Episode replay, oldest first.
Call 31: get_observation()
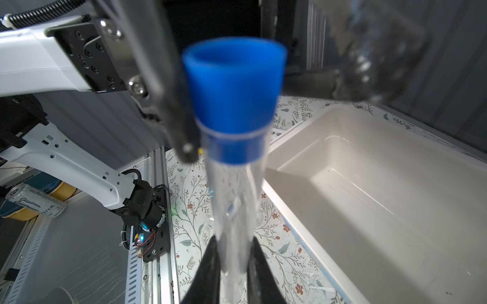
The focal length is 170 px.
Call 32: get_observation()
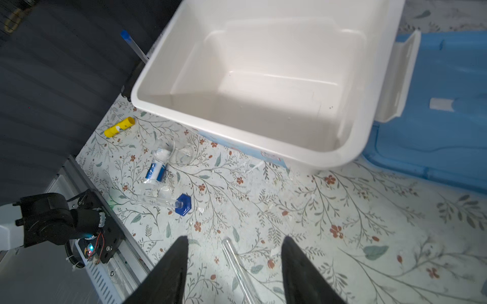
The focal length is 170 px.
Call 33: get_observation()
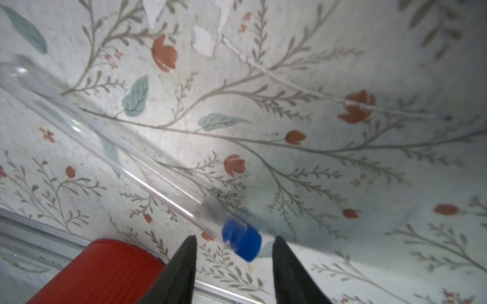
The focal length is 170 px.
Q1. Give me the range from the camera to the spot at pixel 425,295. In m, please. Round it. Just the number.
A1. 0.09

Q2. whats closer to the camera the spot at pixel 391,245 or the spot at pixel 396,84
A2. spot at pixel 396,84

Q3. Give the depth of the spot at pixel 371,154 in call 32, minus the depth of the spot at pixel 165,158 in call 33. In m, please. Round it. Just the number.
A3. 0.18

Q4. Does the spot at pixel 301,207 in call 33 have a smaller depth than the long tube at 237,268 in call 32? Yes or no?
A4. Yes

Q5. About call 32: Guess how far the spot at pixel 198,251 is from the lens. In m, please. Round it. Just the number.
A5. 0.33

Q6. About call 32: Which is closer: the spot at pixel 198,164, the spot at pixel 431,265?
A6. spot at pixel 431,265

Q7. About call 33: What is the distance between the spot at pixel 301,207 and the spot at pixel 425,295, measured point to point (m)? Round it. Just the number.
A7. 0.08

